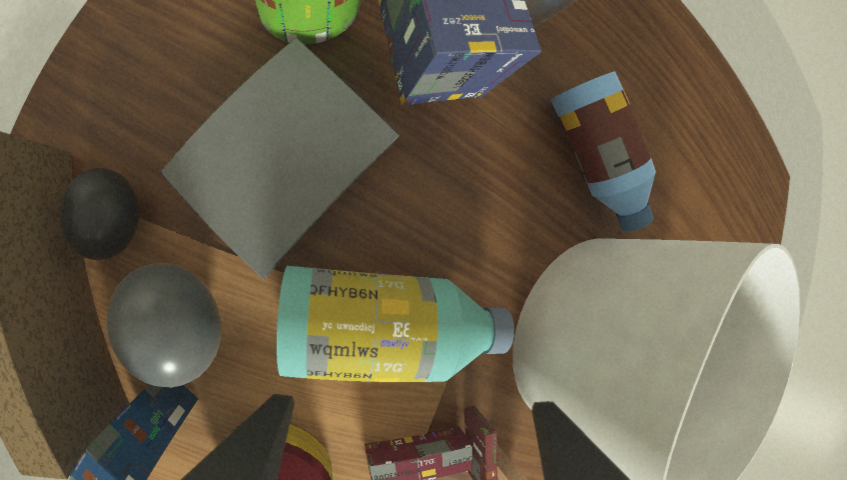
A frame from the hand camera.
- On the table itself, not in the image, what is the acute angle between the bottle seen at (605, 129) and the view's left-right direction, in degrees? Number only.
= 63
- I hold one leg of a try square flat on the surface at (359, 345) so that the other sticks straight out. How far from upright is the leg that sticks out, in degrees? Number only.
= 2
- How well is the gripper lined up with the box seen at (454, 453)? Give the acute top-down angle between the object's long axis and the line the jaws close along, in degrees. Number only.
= 5
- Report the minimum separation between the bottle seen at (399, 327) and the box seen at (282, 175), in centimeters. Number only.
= 0.6
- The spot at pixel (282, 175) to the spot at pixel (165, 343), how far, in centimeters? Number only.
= 11.3
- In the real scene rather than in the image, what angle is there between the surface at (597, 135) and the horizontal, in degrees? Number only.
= 56
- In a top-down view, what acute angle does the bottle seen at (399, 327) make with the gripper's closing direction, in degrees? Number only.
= 4
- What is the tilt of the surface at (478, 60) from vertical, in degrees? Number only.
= 0
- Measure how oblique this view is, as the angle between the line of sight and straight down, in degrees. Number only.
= 15
